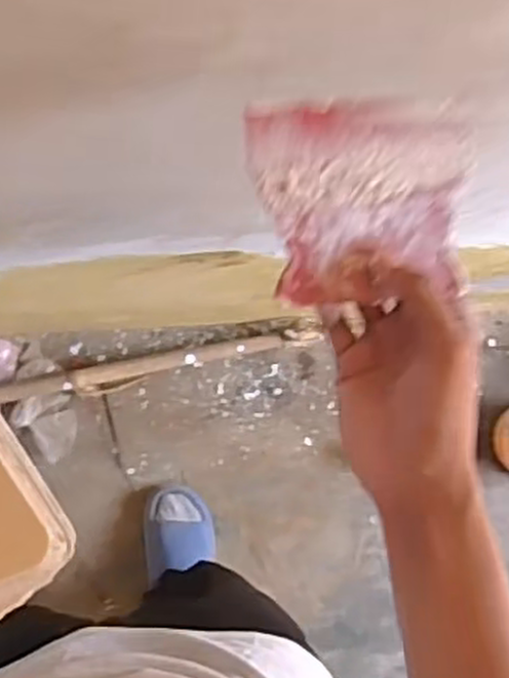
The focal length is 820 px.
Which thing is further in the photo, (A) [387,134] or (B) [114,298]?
(B) [114,298]

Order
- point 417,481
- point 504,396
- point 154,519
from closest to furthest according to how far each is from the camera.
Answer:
point 417,481
point 154,519
point 504,396

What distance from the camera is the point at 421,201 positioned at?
0.430 metres

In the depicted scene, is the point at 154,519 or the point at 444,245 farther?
the point at 154,519

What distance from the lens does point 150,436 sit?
1.422m

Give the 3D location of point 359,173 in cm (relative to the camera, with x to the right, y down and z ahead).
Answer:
(5.4, -8.5, 42.3)

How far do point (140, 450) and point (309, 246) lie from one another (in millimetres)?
1057

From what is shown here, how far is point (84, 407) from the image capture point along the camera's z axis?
1.392 meters

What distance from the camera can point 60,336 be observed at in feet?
4.602

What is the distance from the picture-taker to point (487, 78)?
17.30 inches

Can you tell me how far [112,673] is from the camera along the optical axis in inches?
18.45

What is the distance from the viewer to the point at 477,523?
0.412 meters

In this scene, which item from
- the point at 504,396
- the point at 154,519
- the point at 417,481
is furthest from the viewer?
the point at 504,396

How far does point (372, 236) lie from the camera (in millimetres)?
427

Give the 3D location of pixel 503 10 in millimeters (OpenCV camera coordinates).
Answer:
(123, -163, 413)

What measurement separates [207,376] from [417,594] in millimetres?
1040

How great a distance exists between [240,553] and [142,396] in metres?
0.323

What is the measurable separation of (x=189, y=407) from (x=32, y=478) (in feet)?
3.275

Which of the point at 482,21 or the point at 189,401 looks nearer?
the point at 482,21

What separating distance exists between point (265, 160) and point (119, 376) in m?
1.042

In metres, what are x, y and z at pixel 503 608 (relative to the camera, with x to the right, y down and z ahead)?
(0.125, 0.136, 0.413)

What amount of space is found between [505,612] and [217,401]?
1.051m

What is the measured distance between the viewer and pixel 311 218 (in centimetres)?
41.7
